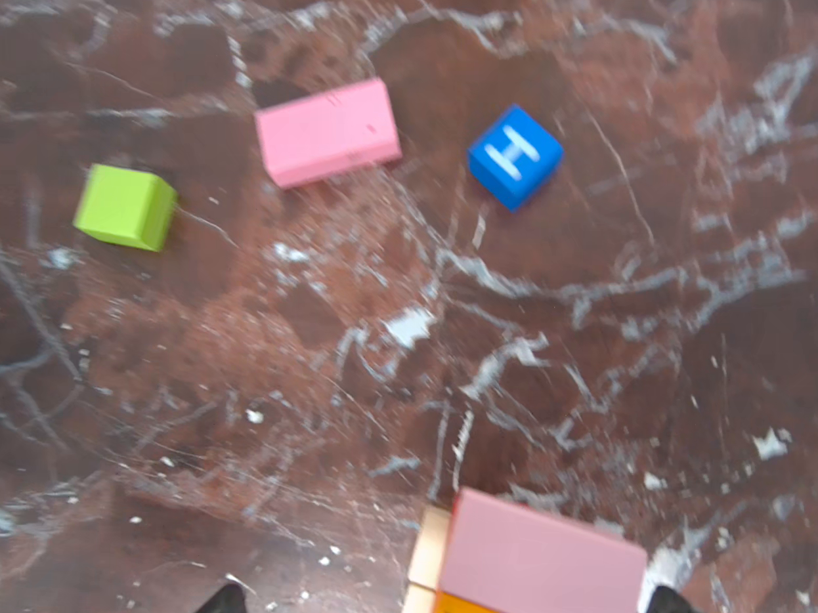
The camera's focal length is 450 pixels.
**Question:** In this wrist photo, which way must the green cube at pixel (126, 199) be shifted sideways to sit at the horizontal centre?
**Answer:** right

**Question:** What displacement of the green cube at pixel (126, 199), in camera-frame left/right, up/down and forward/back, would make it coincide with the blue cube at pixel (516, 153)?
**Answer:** right by 0.176 meters / up by 0.016 meters / back by 0.007 meters

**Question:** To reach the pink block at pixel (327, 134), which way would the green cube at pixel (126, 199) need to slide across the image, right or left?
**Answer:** right

